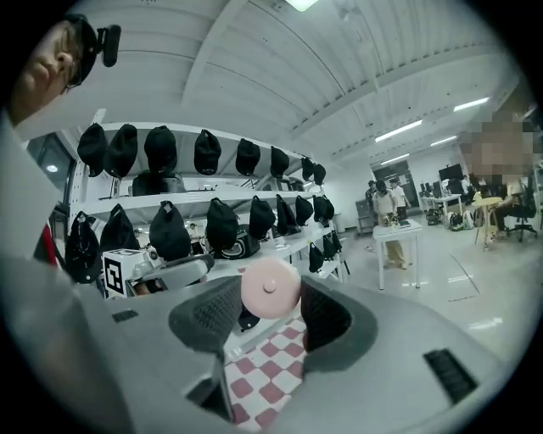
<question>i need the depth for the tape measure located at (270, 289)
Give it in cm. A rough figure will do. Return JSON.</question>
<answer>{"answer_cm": 10}</answer>
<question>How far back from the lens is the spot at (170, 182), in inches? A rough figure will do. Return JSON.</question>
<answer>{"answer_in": 24}</answer>
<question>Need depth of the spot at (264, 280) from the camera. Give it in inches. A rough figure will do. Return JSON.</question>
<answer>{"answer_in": 4}</answer>
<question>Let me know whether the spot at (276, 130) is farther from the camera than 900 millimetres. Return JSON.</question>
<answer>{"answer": true}</answer>
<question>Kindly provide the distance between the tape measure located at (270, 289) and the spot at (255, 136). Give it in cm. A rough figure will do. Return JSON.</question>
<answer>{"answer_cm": 261}</answer>
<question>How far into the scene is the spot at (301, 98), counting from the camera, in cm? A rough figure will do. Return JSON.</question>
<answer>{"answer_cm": 147}</answer>
